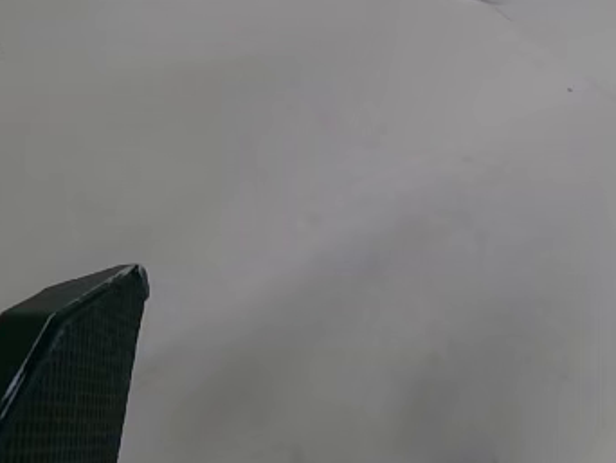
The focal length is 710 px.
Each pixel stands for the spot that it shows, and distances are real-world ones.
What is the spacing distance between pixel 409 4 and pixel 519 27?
5.8 cm

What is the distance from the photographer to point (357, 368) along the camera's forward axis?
0.668 feet

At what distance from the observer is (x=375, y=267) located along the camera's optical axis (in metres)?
0.230

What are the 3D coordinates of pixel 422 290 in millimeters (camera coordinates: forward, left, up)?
(226, -36, -19)

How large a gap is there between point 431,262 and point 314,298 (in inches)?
1.74

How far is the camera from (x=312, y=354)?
0.203 meters

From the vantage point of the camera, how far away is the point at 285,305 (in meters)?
0.213

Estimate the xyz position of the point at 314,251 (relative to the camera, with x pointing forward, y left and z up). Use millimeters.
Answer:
(230, -2, -6)

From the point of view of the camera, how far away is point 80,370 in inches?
3.11

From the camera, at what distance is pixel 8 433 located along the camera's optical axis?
0.207 feet

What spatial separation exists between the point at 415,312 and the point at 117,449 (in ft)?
0.464

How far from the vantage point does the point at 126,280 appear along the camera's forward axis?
9.6cm

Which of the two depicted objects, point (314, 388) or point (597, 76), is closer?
point (314, 388)

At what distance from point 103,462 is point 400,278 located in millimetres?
154

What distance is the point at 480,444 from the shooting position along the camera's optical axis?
0.632 feet

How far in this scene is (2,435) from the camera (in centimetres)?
6.3

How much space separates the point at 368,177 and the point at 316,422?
9.9 cm

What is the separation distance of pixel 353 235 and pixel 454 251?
3.5 cm

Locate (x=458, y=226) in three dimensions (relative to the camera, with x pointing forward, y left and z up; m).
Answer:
(0.250, -0.053, 0.002)

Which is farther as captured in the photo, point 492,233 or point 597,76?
point 597,76
